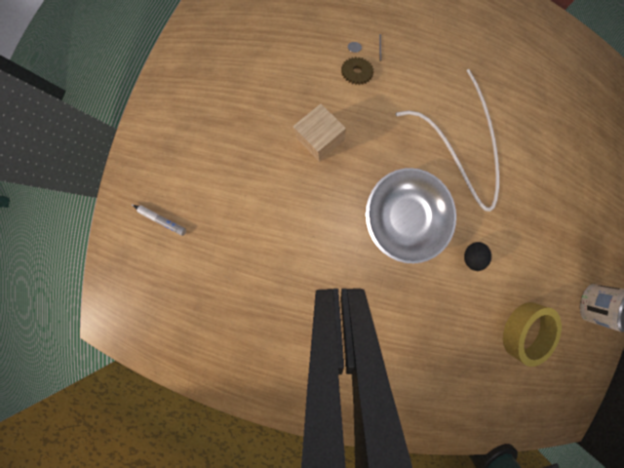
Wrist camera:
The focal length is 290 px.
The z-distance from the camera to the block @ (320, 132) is 13.9 inches.
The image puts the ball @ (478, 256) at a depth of 13.6 inches.
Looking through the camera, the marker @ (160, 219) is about 15.9 inches away.
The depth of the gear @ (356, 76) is 15.4 inches.
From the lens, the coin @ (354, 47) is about 15.8 inches away.
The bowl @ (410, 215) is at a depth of 15.3 inches.
